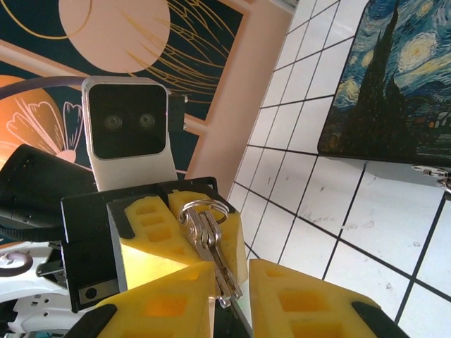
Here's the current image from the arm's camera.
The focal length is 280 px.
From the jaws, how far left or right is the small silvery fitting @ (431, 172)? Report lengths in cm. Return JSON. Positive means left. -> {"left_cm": -13.8}
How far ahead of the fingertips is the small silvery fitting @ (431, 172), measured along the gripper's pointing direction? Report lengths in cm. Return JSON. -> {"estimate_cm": 10.1}
